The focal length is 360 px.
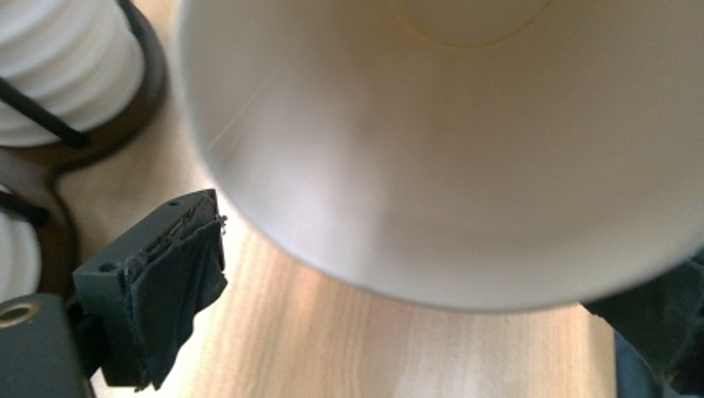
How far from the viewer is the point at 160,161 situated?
0.590 feet

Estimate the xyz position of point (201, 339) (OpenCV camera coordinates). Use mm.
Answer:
(-67, 63, 160)

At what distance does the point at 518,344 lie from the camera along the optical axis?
0.185 meters

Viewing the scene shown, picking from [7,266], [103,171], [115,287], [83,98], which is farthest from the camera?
[103,171]

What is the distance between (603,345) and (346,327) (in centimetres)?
14.1

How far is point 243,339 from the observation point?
16.3 centimetres

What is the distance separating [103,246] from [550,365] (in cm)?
22.6

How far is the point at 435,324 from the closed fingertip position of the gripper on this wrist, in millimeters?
97

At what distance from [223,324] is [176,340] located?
100 millimetres

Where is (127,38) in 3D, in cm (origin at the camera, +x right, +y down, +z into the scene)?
(-10.4, -7.4, 16.5)

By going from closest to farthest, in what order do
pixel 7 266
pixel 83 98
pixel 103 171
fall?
pixel 7 266 < pixel 83 98 < pixel 103 171

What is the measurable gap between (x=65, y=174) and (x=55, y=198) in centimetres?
1.4

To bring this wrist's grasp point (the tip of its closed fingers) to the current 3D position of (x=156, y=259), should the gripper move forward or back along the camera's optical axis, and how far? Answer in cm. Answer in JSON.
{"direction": "back", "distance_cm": 4.6}

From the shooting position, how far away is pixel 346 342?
0.559 feet

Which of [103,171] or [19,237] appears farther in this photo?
[103,171]

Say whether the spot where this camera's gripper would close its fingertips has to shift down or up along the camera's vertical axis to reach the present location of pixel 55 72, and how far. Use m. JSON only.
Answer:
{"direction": "up", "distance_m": 0.050}

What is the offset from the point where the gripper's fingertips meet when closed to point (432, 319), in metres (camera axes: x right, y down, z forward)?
(0.031, 0.058, 0.069)

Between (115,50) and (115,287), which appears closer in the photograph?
(115,287)

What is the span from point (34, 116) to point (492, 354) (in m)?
0.226

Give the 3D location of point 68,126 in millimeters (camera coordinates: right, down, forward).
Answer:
(-122, -31, 154)

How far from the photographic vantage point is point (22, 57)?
12.2 centimetres

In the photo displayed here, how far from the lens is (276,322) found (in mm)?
168

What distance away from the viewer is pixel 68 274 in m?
0.152

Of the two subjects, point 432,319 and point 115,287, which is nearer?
point 115,287

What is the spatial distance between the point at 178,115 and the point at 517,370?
218mm

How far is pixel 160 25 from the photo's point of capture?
0.202m

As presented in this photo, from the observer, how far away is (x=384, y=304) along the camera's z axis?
179mm
